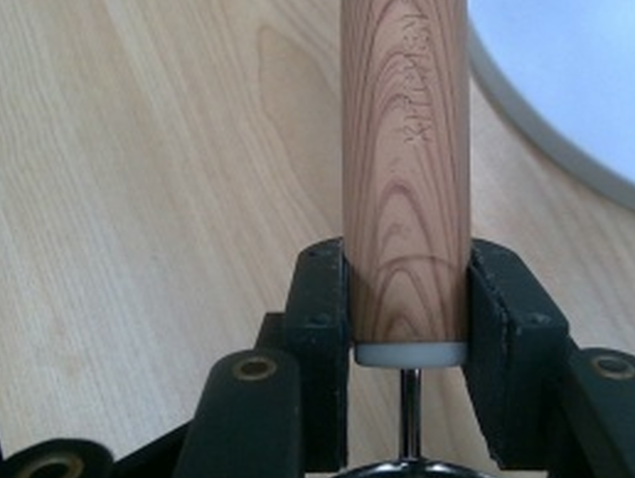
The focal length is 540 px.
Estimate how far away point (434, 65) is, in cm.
9.4
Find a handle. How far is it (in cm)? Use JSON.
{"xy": [407, 158], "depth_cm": 9.4}
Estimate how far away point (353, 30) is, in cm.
9.7
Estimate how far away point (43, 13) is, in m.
0.195
